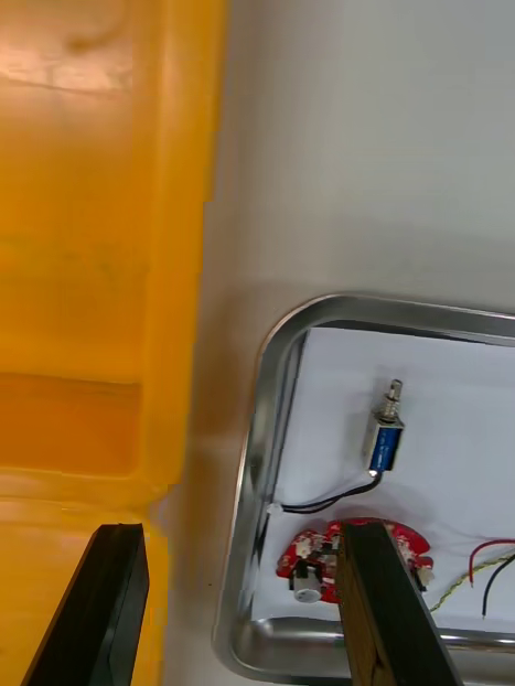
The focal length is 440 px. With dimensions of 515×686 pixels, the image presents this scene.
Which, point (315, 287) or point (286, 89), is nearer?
point (286, 89)

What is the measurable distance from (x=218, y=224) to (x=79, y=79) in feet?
0.267

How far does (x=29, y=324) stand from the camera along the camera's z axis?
0.688 ft

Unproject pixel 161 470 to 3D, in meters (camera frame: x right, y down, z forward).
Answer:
(-0.037, 0.049, 0.165)

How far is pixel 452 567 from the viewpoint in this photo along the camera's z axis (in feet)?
0.937

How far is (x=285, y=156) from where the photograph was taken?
18.9cm

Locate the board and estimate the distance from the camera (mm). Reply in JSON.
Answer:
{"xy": [310, 553], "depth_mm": 255}

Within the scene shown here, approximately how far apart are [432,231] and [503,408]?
109 millimetres

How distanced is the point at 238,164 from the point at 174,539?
0.218 meters

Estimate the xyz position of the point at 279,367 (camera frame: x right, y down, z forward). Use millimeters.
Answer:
(10, 11, 194)

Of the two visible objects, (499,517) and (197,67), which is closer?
(197,67)

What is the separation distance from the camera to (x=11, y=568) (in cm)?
26.7

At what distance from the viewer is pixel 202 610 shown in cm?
29.1

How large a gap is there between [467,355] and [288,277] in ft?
0.338

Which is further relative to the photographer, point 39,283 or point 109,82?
point 39,283

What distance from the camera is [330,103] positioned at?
0.183 m

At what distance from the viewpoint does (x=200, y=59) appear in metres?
0.116

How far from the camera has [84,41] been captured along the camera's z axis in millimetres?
167
